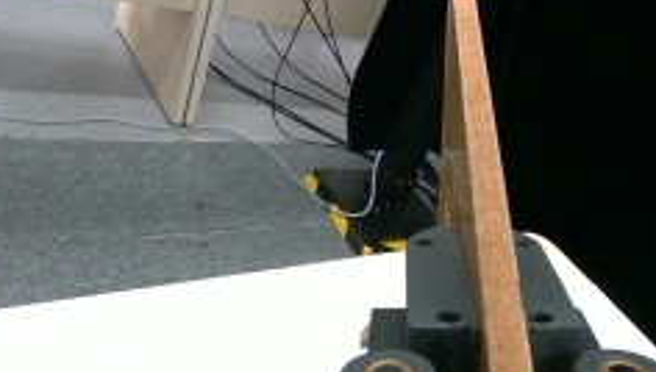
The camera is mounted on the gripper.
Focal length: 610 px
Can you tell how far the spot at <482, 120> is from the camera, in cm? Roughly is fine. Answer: 10cm
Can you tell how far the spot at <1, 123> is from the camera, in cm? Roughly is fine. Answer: 150cm
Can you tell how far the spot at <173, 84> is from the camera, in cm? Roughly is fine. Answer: 170cm
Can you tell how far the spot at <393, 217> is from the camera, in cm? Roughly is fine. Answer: 164cm
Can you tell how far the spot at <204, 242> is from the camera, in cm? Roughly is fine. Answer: 138cm
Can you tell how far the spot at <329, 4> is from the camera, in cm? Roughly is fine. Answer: 168cm
